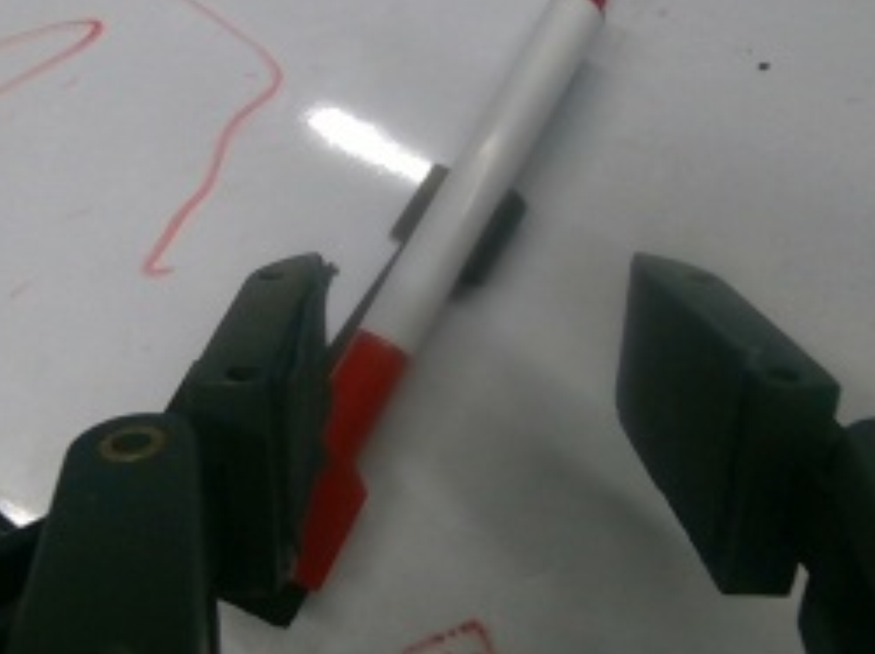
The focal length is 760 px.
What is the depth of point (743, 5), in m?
0.15
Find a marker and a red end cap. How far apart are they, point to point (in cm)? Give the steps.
Marker: at (397, 320), depth ≈ 12.5 cm
Red end cap: at (372, 365), depth ≈ 12.4 cm
Gap in the image plane ≈ 0.8 cm
Depth gap = 12.5 - 12.4 = 0.1 cm
Straight-line distance = √(gap in the image plane² + depth gap²) = √(0.8² + 0.1²) = 0.8 cm
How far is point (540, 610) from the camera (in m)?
0.11
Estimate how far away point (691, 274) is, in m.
0.09
